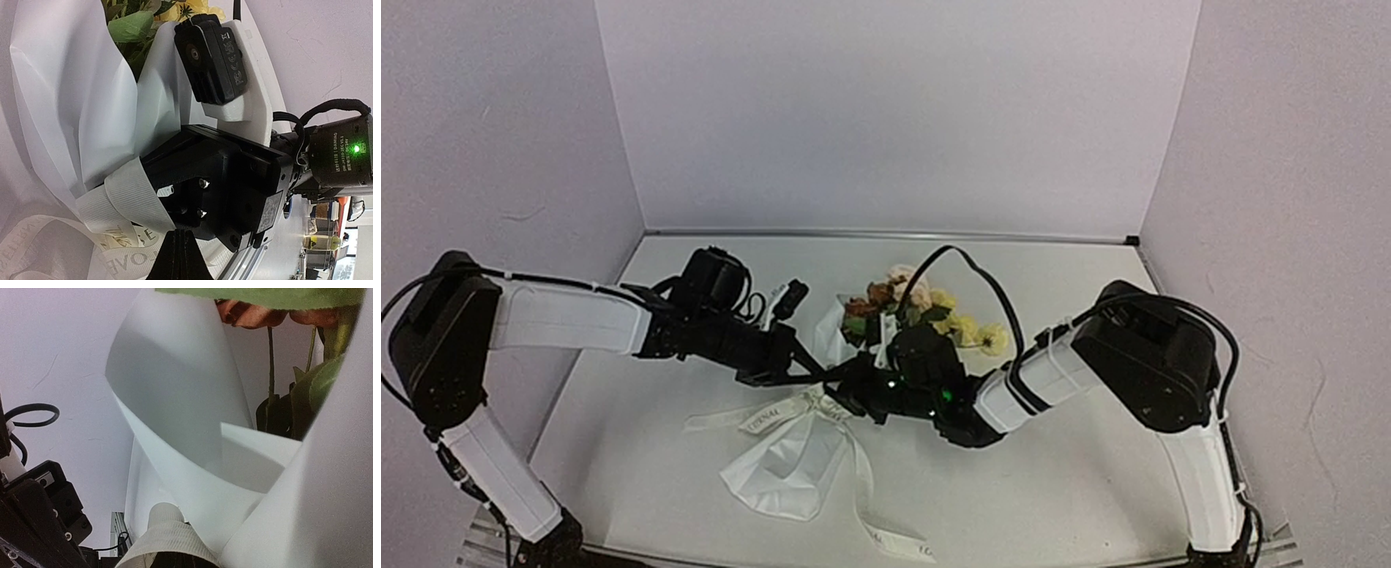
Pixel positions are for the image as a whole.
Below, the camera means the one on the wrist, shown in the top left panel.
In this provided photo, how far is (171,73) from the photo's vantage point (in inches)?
5.20

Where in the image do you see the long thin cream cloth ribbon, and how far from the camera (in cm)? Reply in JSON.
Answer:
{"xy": [126, 204], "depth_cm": 9.6}

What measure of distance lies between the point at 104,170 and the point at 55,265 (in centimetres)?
11.5

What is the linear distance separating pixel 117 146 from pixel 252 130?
84 millimetres

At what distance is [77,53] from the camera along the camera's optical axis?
0.281ft

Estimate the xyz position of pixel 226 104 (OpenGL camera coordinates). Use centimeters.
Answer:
(2.6, 1.9, -11.4)

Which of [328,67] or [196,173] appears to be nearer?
[196,173]

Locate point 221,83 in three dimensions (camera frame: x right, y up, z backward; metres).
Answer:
(0.022, 0.029, -0.104)

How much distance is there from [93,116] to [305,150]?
155 mm

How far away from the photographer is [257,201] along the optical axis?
0.10m

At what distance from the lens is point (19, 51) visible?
0.234 feet

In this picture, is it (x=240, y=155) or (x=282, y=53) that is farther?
(x=282, y=53)

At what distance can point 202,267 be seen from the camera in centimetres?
6.1

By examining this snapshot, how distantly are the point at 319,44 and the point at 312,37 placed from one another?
0.03 metres

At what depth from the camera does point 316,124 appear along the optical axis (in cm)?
60.1

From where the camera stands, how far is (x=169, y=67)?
0.13m

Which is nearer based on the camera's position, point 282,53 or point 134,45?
point 134,45

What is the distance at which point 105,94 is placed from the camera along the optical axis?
0.09 metres
